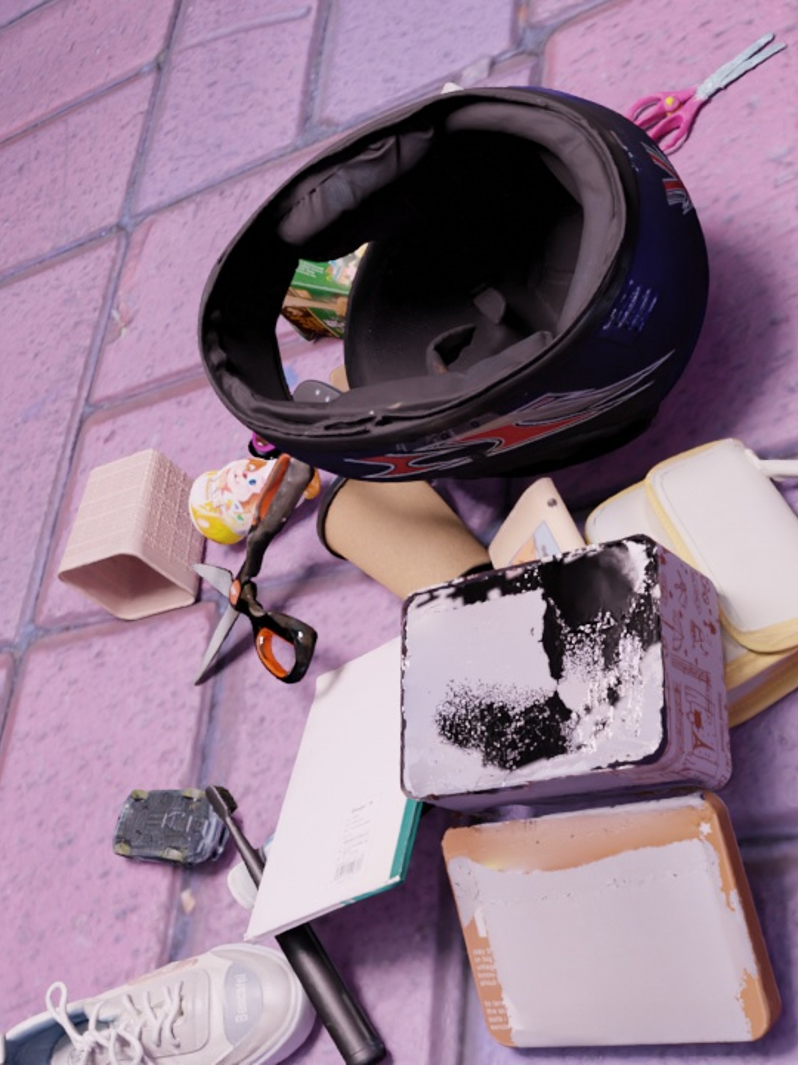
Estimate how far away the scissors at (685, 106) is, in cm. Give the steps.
Edge pixels: (653, 142), (771, 32)
True size parallel to the image plane ≈ 12.4 cm
Size in the image = √((771 − 653)² + (142 − 32)²) = 161 px
Focal length ≈ 1360 px
Depth = focal length × true size ÷ size in the image = 1360 × 12.4 ÷ 161 = 104.7 cm
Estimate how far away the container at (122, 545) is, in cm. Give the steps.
Edge pixels: (134, 453), (134, 620)
True size parallel to the image plane ≈ 14.1 cm
Size in the image = 620 − 453 = 167 px
Depth = focal length × true size ÷ size in the image = 1360 × 14.1 ÷ 167 = 114.8 cm
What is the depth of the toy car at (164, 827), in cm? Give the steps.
Edge pixels: (113, 834), (228, 834)
True size parallel to the image plane ≈ 8.6 cm
Size in the image = 228 − 113 = 115 px
Depth = focal length × true size ÷ size in the image = 1360 × 8.6 ÷ 115 = 101.7 cm
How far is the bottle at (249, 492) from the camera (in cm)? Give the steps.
Edge pixels: (211, 540), (318, 476)
True size parallel to the image plane ≈ 10.1 cm
Size in the image = √((318 − 211)² + (540 − 476)²) = 125 px
Depth = focal length × true size ÷ size in the image = 1360 × 10.1 ÷ 125 = 109.9 cm
